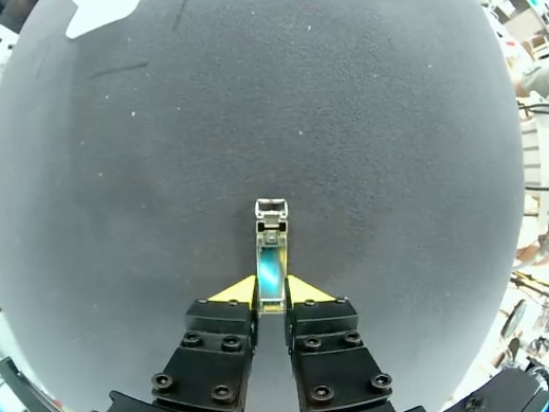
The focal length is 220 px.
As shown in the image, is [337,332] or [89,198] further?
[89,198]

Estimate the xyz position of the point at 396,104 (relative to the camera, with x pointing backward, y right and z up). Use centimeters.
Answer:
(-10.1, 6.8, 5.5)

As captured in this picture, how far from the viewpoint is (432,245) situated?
10.9cm

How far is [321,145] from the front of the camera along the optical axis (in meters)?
0.102

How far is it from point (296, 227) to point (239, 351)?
0.061m

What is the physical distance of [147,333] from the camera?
105 millimetres

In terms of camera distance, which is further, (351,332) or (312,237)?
(312,237)

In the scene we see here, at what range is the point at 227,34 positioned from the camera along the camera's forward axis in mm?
95

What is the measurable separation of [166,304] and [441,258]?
0.167 meters

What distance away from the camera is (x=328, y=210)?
0.342ft

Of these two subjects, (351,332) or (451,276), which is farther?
(451,276)

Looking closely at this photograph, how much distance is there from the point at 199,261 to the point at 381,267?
95 mm

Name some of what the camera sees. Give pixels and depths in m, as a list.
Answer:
- optical module (271, 246): 0.102 m

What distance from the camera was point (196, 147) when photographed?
0.329ft

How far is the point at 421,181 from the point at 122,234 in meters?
0.169

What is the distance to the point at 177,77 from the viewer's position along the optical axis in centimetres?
9.8

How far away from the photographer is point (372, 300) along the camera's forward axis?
0.363 ft

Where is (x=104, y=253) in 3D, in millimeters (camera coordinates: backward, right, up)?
(-102, -100, -30)
